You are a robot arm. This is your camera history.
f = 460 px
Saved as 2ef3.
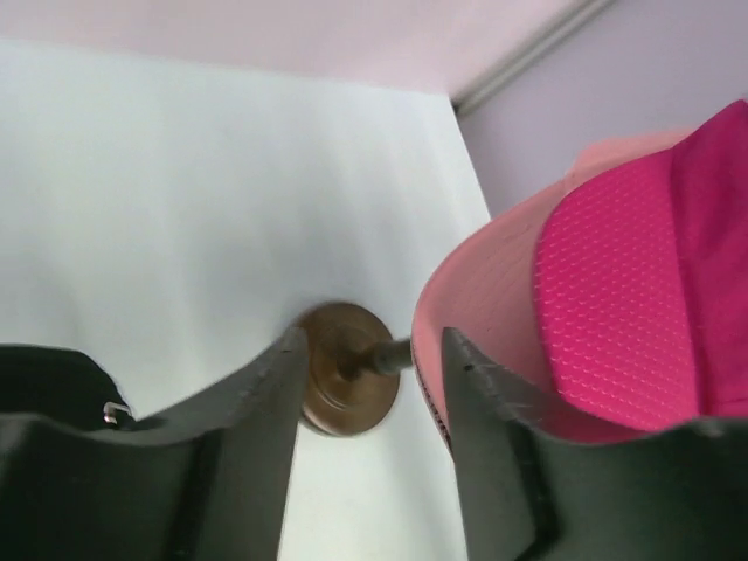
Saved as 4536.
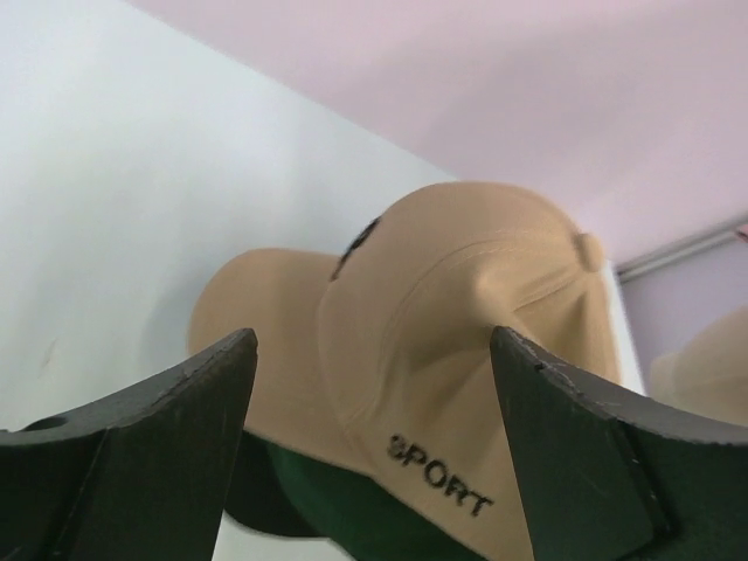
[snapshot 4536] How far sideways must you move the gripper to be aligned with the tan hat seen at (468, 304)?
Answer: Right: 33 mm
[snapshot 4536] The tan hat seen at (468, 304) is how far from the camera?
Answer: 155 mm
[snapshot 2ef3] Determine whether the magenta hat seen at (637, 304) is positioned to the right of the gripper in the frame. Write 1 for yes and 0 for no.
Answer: 1
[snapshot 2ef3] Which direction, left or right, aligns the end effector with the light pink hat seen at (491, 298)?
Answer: Right
